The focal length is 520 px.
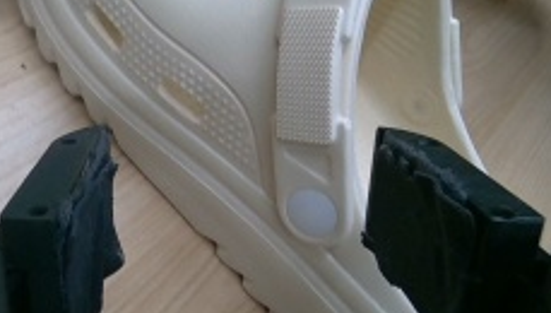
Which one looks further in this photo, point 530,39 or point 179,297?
point 530,39

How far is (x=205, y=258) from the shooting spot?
19.4 cm

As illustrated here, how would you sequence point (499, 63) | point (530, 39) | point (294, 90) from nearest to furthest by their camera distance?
point (294, 90)
point (499, 63)
point (530, 39)

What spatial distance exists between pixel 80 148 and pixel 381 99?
15.4 centimetres

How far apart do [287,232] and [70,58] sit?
0.096m

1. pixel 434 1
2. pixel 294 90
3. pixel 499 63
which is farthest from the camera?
pixel 499 63

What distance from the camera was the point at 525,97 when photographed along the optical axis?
1.207 feet

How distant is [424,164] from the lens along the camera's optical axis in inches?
3.65

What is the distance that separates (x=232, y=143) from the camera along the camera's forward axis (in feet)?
0.542

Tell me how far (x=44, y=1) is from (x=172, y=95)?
5.9 cm

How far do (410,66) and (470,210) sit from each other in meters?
0.135

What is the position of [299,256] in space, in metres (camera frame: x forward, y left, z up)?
(0.172, -0.007, -0.032)

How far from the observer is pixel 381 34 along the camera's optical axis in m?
0.209

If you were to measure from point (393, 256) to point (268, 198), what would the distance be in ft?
0.234

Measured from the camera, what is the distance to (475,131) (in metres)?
0.323

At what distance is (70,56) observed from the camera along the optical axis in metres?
0.175

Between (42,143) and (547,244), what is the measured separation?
275 mm

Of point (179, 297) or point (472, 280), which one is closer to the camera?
point (472, 280)

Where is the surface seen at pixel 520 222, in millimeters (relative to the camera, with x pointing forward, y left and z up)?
(76, -32, -9)

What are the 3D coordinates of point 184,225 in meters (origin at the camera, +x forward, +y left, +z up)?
(0.195, 0.035, -0.026)

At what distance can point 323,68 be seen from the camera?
141 millimetres

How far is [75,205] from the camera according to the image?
0.074 meters

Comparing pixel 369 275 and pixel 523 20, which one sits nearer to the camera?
pixel 369 275
